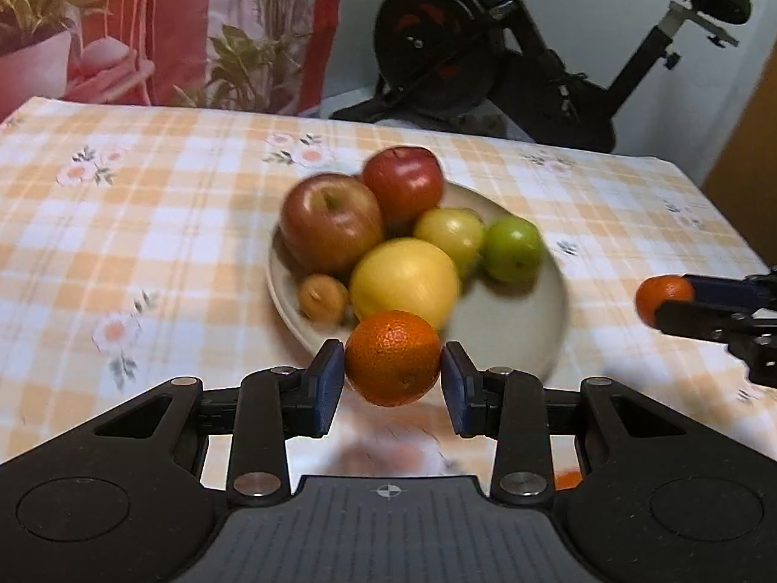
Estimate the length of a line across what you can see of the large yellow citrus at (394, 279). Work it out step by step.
Physical size ~ 5.9 cm
Opposite edges: (352, 274), (459, 288)
Size in the image = sqrt((459 - 352)**2 + (288 - 274)**2) = 108 px
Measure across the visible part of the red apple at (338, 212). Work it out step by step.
Physical size ~ 5.9 cm
Opposite edges: (292, 254), (367, 187)
Size in the image = sqrt((367 - 292)**2 + (254 - 187)**2) = 101 px
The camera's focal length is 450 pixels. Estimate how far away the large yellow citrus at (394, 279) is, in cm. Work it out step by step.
Depth = focal length * physical size / size in the image = 450 * 5.9 / 108 = 24.6 cm
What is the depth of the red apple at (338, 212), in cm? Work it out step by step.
Depth = focal length * physical size / size in the image = 450 * 5.9 / 101 = 26.3 cm
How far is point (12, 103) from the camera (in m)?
0.390
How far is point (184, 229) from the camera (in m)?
0.299
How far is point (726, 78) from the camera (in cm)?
101.1
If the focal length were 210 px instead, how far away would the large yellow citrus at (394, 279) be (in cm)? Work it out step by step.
Depth = focal length * physical size / size in the image = 210 * 5.9 / 108 = 11.5 cm
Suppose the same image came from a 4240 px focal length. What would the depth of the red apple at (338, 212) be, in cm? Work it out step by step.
Depth = focal length * physical size / size in the image = 4240 * 5.9 / 101 = 247.7 cm
